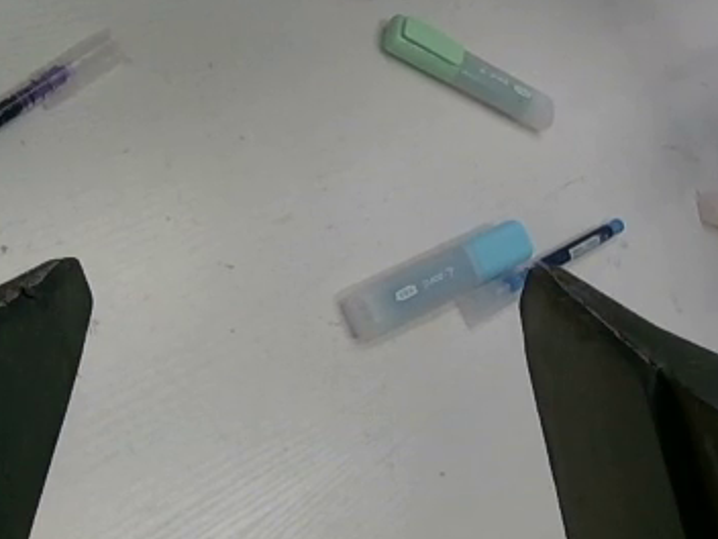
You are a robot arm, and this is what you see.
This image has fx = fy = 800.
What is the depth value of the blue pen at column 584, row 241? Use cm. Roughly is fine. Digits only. 48
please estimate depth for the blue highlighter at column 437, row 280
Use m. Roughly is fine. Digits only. 0.40
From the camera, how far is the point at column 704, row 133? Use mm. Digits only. 587
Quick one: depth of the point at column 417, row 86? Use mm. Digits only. 445
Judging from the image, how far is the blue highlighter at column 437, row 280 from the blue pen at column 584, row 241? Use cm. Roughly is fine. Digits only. 13
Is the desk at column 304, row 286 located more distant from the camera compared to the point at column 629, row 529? yes
